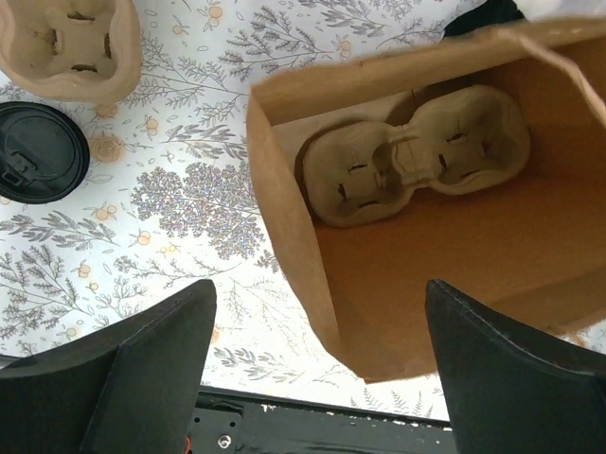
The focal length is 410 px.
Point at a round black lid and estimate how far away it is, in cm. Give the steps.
Pixel: (26, 142)
Endpoints: (28, 102), (28, 202)
Apparent size = 202 - 102 = 100 px
True size ~ 9.2 cm
Depth = focal length * true size / apparent size = 410 * 9.2 / 100 = 37.7 cm
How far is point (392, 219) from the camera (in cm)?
40.5
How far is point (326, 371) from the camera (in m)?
0.49
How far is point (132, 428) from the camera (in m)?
0.08
